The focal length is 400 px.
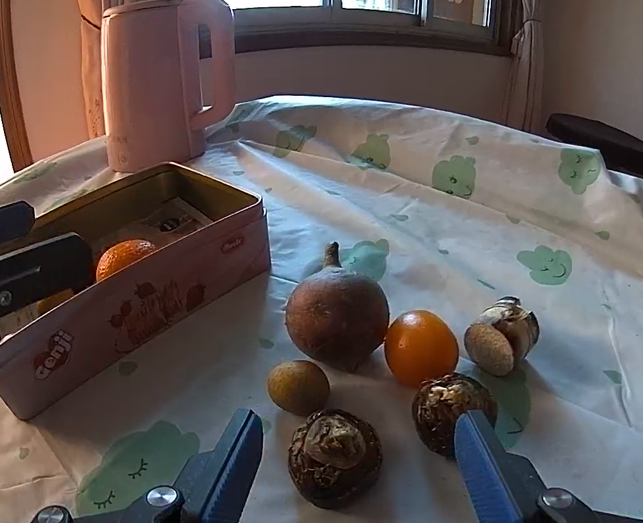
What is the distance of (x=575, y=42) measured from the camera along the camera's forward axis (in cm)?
179.4

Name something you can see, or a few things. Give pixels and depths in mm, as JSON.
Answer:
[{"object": "dark knobbly fruit", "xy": [336, 459], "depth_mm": 131}, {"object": "large brown fruit", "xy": [337, 313], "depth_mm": 174}, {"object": "pink tin box", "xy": [142, 313], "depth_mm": 208}, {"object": "split fruit", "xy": [503, 336], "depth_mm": 172}, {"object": "small brown fruit", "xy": [298, 386], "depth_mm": 164}, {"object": "pink kettle", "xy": [165, 77], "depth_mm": 418}]

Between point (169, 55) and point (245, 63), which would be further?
point (245, 63)

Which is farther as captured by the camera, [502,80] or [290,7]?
[502,80]

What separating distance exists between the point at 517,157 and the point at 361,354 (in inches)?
10.87

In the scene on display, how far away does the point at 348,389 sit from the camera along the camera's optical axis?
0.183 meters

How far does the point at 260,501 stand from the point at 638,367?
0.719 feet

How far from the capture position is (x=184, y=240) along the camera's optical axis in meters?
0.216

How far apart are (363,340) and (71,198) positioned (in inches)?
16.16

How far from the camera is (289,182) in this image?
0.377 metres

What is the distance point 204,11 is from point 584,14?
2.404 metres

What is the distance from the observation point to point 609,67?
5.551ft

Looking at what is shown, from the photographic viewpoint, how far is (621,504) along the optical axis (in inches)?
4.45

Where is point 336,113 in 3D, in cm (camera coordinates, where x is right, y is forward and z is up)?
(1.5, 44.7, 17.3)

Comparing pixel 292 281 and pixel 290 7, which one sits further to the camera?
pixel 290 7

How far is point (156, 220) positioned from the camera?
1.097 ft

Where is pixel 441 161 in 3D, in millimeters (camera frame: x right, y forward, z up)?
(115, 373, 99)

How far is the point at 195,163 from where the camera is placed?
0.467 metres
